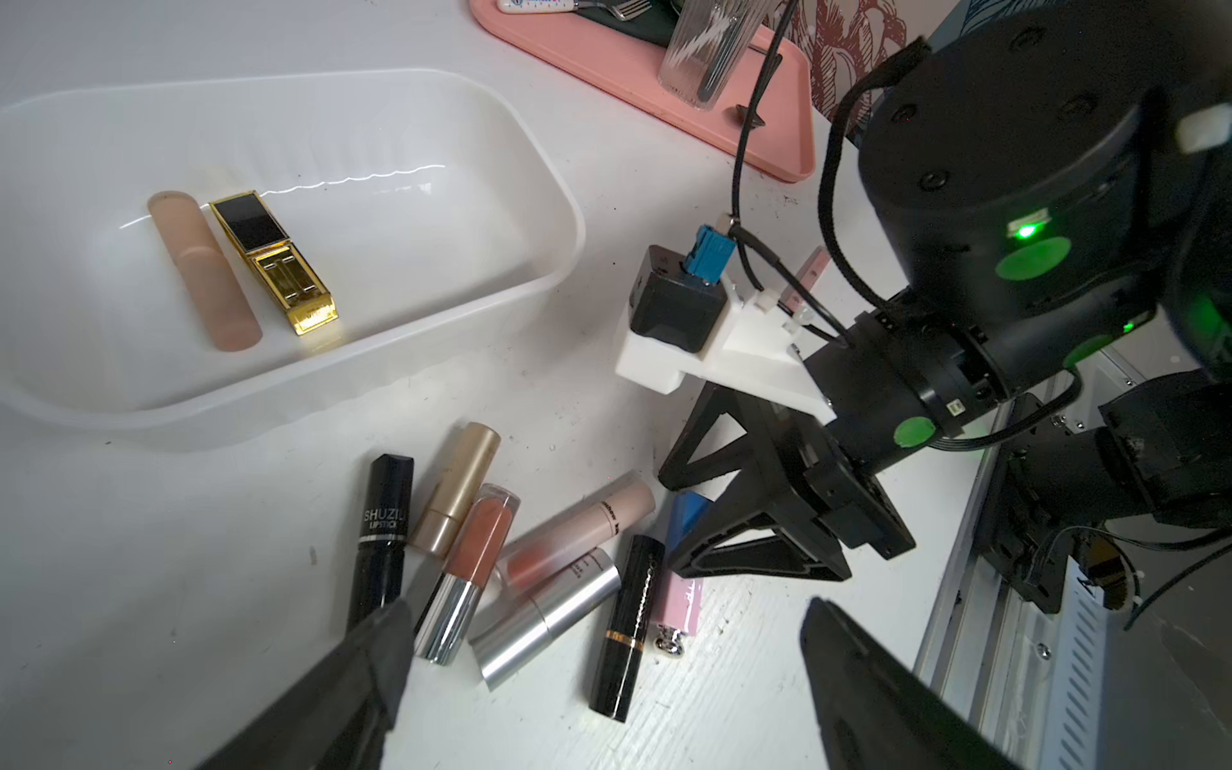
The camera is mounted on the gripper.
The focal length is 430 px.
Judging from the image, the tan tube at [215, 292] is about 3.6 inches long.
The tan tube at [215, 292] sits 8.5 inches from the camera.
